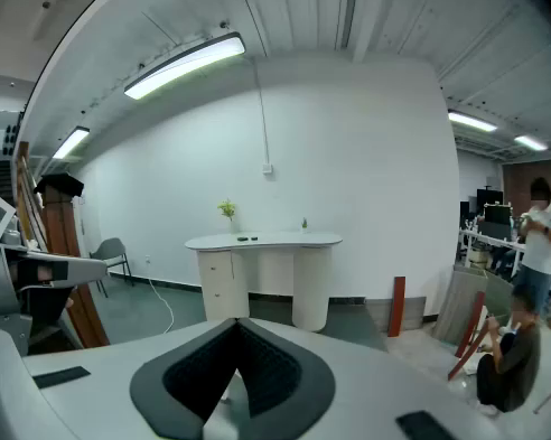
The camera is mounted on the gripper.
Prompt: Point to the dressing table.
Response: (265, 264)

